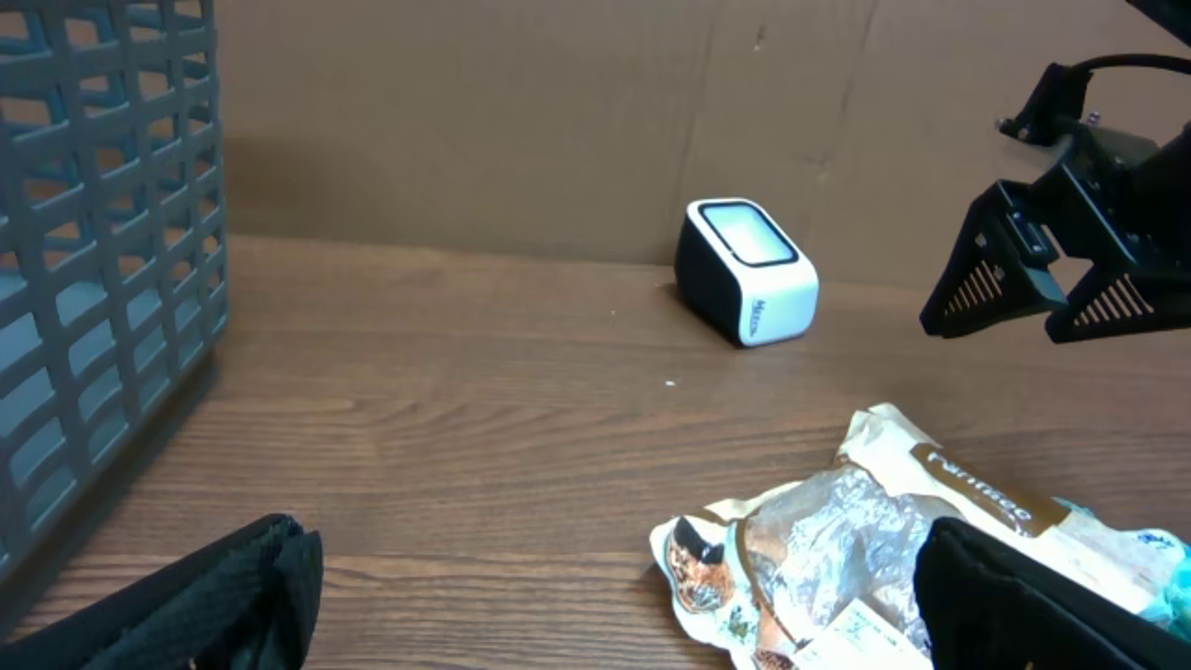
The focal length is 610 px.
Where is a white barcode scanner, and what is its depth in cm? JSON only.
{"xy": [747, 276], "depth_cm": 49.1}
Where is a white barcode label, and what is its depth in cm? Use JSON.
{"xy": [858, 643], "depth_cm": 24.8}
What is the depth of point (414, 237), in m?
0.616
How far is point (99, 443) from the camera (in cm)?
25.7
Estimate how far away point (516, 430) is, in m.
0.382
